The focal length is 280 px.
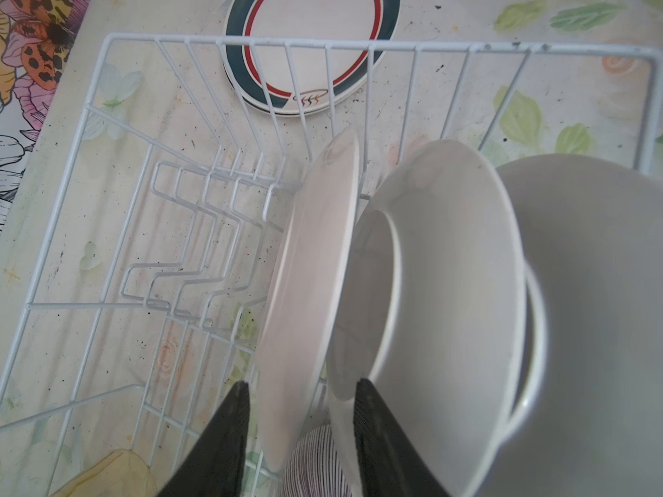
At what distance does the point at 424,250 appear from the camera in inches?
4.55

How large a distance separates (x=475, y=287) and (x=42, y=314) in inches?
18.43

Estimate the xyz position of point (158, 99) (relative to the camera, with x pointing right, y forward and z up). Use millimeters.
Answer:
(-213, 317, 171)

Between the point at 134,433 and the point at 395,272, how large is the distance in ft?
1.060

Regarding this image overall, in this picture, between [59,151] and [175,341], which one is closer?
[175,341]

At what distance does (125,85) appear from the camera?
1.083 feet

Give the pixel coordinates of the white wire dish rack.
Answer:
[344, 47]

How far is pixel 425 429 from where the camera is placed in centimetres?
9.7

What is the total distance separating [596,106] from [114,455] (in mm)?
494

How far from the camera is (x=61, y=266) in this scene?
0.318 m

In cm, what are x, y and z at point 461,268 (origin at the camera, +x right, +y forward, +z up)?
(4.3, 10.0, -0.6)

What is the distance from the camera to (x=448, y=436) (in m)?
0.091

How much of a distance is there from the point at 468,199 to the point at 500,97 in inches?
7.98

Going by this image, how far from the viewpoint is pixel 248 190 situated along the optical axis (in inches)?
11.16

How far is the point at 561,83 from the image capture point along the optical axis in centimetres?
24.6

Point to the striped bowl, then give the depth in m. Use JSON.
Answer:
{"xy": [315, 464], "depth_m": 0.193}

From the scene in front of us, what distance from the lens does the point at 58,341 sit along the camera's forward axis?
0.307 meters

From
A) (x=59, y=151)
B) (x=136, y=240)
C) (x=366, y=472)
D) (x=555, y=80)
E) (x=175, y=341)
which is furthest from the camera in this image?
(x=59, y=151)

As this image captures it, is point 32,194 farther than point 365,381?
Yes
